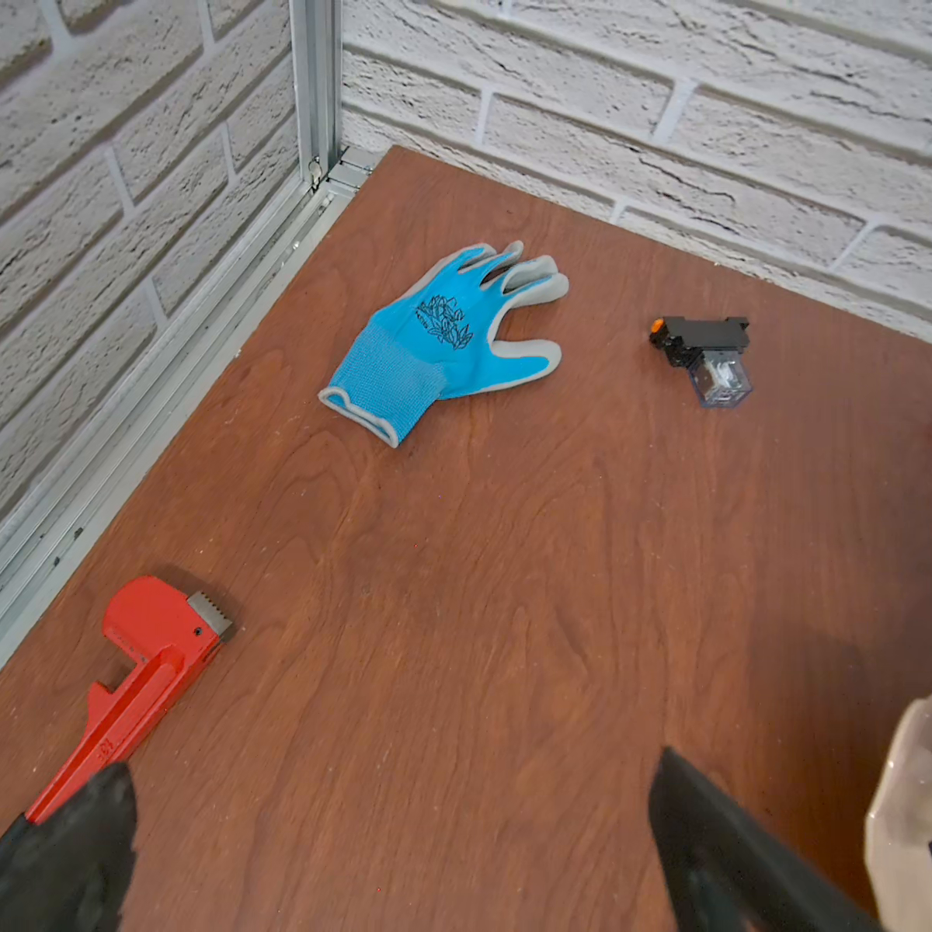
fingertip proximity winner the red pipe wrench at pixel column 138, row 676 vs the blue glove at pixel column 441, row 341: red pipe wrench
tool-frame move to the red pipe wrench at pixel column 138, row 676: 0.128 m left, then 0.111 m down, then 0.127 m forward
